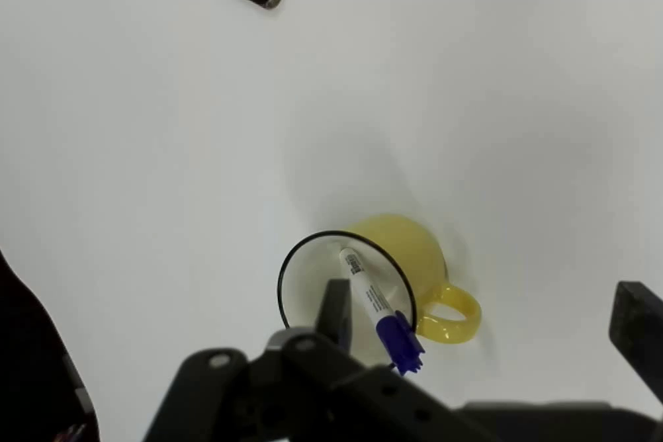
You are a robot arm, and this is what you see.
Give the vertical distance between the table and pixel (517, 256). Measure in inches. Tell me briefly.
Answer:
It's 0.0 in up.
